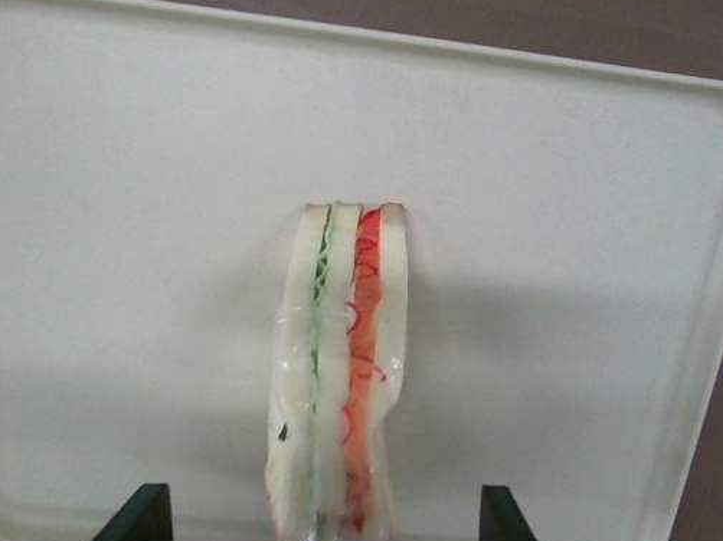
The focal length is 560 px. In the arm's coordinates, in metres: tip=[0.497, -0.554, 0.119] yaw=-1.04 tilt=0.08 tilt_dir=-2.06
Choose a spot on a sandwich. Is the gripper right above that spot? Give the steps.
Sandwich: at (339, 382)
Spot straight below the gripper: (332, 431)
Error right in the image ~ 0.003 m
Error up in the image ~ 0.017 m
Image right, in the arm's axes = (cos(yaw), sin(yaw)) = (cos(-1.04), sin(-1.04)) = (0.506, -0.862)
Image up, in the arm's axes = (-sin(yaw), cos(yaw)) = (0.862, 0.506)
Move = error right * image right + error up * image up = 0.003 * (0.506, -0.862) + 0.017 * (0.862, 0.506) = (0.016, 0.006) m
Goal = tip + move = (0.497, -0.554) + (0.016, 0.006) = (0.513, -0.548) m
Length of the move = sqrt(0.016**2 + 0.006**2) = 0.017 m
Lined up (within 0.02 m)? 0.017 < 0.02, so yes
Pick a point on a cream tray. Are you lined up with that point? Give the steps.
Cream tray: at (92, 252)
Spot straight below the gripper: (332, 431)
Error right in the image ~ -0.110 m
Error up in the image ~ 0.060 m
Image right, in the arm's axes = (cos(yaw), sin(yaw)) = (cos(-1.04), sin(-1.04)) = (0.506, -0.862)
Image up, in the arm's axes = (-sin(yaw), cos(yaw)) = (0.862, 0.506)
Move = error right * image right + error up * image up = -0.110 * (0.506, -0.862) + 0.060 * (0.862, 0.506) = (-0.004, 0.125) m
Goal = tip + move = (0.497, -0.554) + (-0.004, 0.125) = (0.493, -0.429) m
Length of the move = sqrt((-0.004)**2 + 0.125**2) = 0.125 m
Lined up (within 0.02 m)? 0.125 >= 0.02, so no
